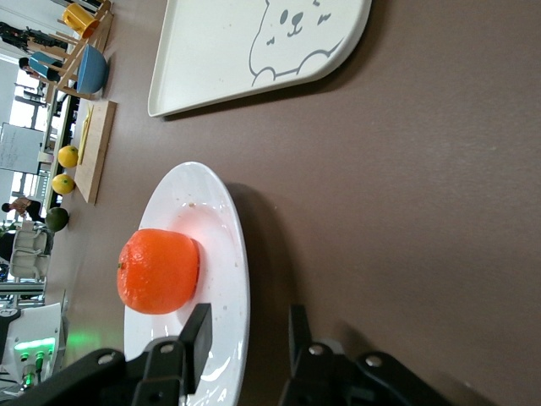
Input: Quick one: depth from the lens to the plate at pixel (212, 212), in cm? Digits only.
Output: 26.4
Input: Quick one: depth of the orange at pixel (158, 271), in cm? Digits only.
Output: 26.1
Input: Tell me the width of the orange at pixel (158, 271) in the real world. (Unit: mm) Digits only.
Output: 66
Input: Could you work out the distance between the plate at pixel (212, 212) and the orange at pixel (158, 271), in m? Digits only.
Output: 0.063
